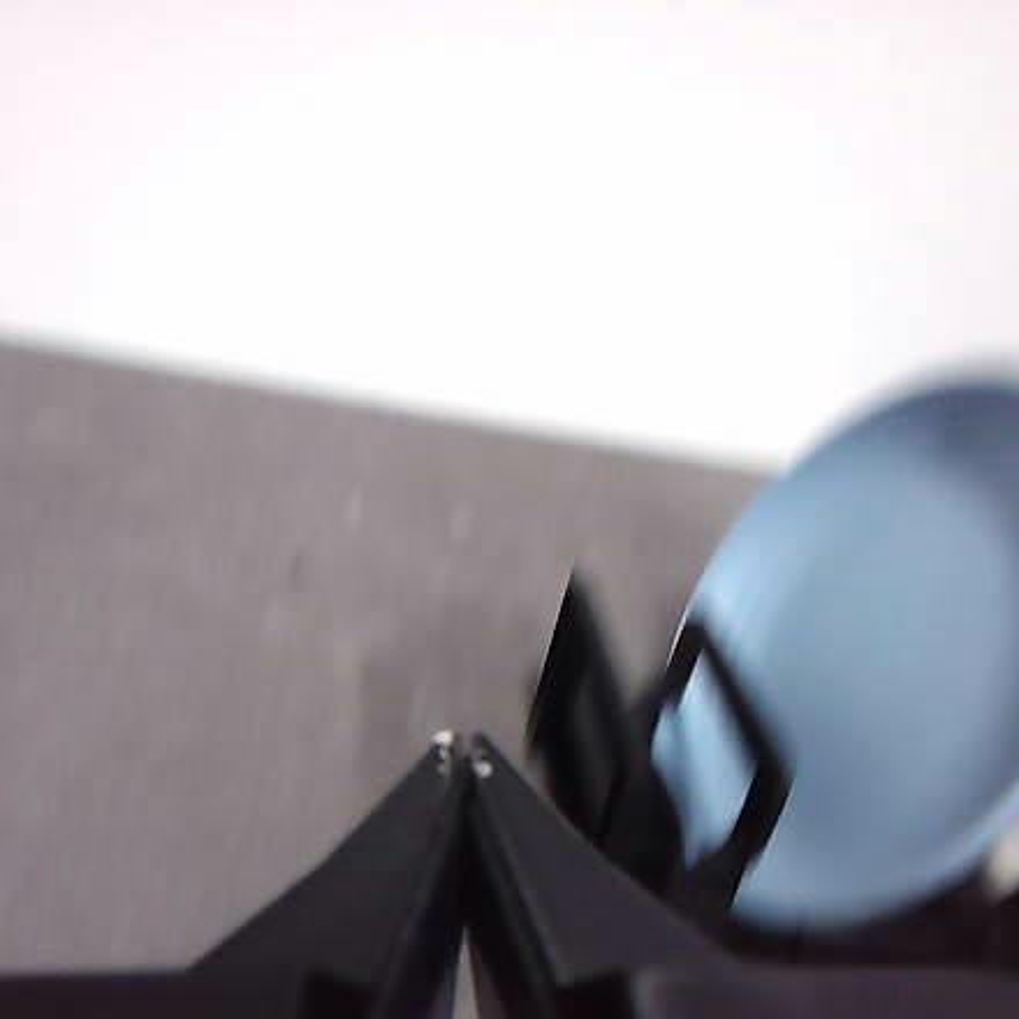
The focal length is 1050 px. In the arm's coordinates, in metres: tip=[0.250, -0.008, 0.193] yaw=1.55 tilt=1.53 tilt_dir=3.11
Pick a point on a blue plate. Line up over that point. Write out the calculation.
Blue plate: pixel (915, 603)
Going straight down, the gripper lands: below the picture
Error right in the picture ≈ 0.186 m
Error up in the picture ≈ 0.246 m
Picture right, in the arm's axes = (cos(yaw), sin(yaw)) = (cos(1.55), sin(1.55)) = (0.021, 1.000)
Picture up, in the arm's axes = (-sin(yaw), cos(yaw)) = (-1.000, 0.021)
Move = error right × picture right + error up × picture up = 0.186 × (0.021, 1.000) + 0.246 × (-1.000, 0.021) = (-0.242, 0.191) m
Target = tip + move = (0.250, -0.008) + (-0.242, 0.191) = (0.008, 0.183) m
Distance to move = √((-0.242)² + 0.191²) = 0.308 m
Lined up to begin with (within 0.02 m)? 0.308 ≥ 0.02, so no
